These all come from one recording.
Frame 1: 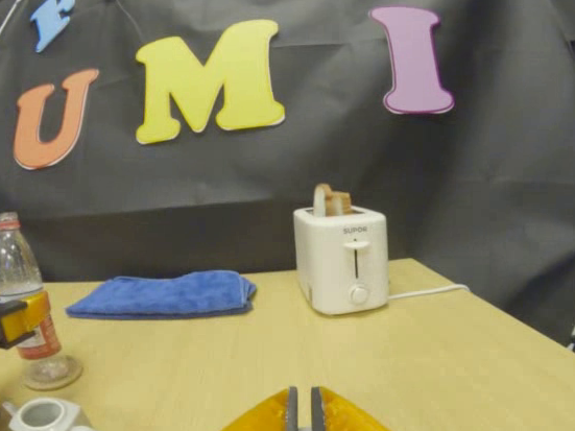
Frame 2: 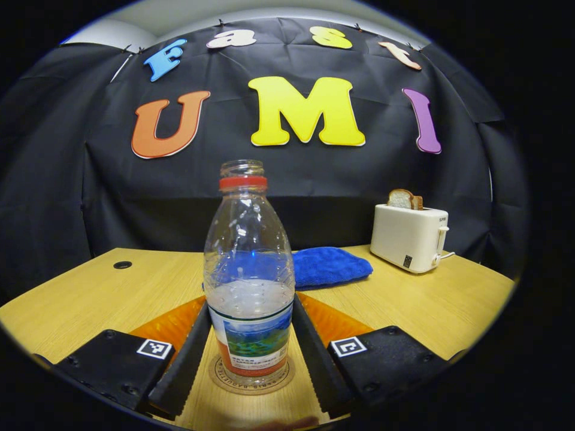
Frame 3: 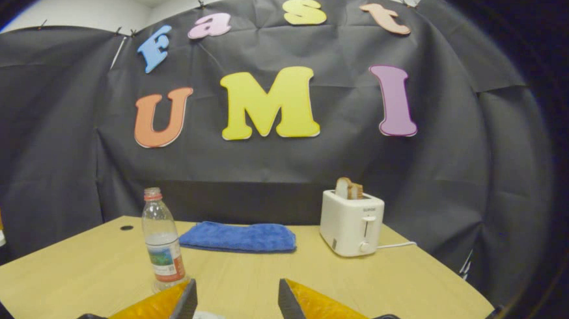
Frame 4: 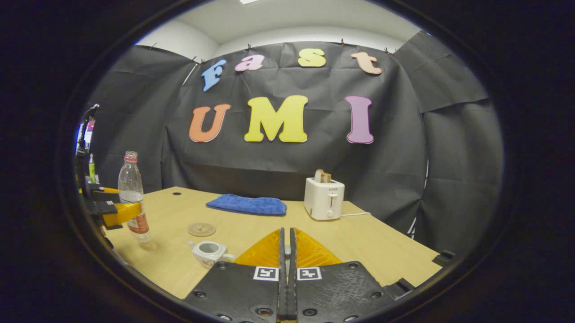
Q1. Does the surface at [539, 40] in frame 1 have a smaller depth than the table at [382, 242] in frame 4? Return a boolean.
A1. false

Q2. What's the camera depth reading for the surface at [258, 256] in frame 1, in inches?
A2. 30.2

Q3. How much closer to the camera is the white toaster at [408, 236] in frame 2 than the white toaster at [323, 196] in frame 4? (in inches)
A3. 6.5

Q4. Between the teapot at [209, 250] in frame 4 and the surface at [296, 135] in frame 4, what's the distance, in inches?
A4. 28.6

